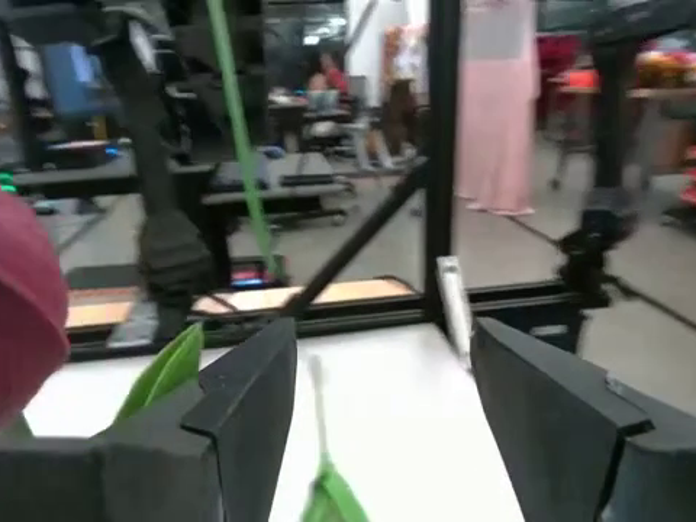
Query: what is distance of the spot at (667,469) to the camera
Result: Depth: 51 millimetres.
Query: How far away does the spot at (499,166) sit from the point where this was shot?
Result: The camera is 3992 millimetres from the spot at (499,166).
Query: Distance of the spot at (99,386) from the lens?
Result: Looks like 559 millimetres.
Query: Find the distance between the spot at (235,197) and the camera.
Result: Roughly 1275 millimetres.
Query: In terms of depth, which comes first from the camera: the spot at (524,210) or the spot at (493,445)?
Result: The nearer one is the spot at (493,445).
